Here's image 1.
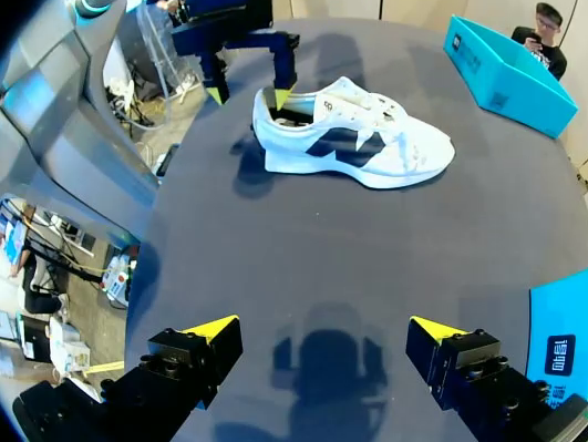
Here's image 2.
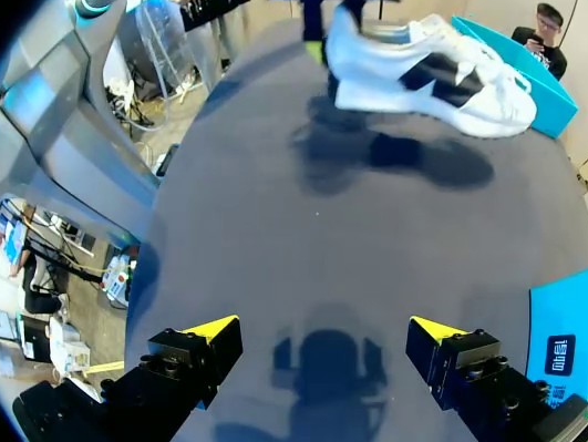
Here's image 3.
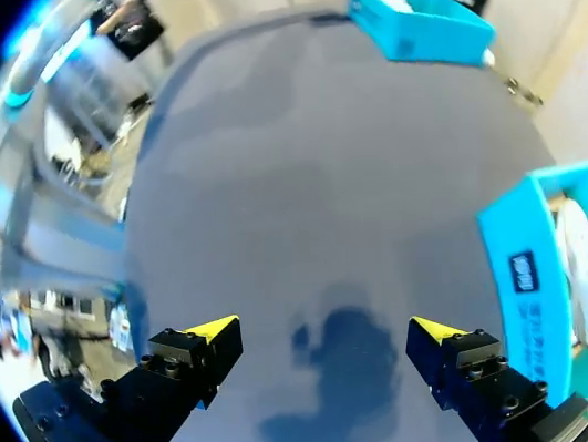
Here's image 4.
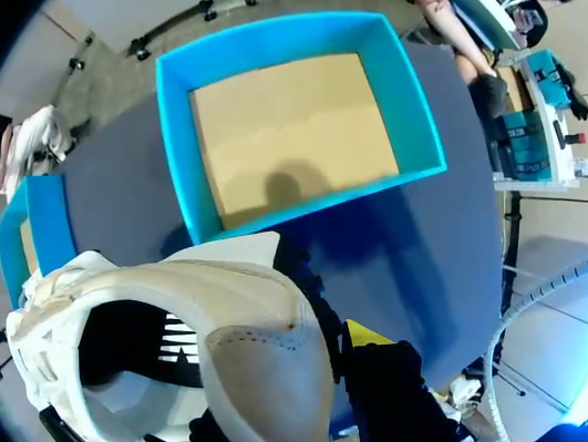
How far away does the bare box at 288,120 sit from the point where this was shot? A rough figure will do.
40 cm.
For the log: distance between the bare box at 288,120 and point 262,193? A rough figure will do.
14 cm.
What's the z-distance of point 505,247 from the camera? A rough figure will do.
135 cm.
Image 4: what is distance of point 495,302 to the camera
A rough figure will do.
49 cm.
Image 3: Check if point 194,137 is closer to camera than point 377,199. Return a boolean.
False
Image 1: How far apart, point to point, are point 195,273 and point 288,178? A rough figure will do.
19 cm.
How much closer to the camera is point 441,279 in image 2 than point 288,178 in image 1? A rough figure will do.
10 cm.
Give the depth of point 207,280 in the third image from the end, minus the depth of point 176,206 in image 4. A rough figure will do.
-10 cm.
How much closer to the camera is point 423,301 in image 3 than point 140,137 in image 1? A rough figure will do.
157 cm.
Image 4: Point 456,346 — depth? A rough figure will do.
49 cm.
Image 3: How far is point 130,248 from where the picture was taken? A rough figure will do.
39 cm.
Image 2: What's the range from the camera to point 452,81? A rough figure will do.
17 cm.
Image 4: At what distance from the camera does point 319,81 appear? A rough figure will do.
40 cm.
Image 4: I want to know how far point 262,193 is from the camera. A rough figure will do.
41 cm.
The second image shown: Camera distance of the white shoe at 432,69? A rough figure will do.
17 cm.
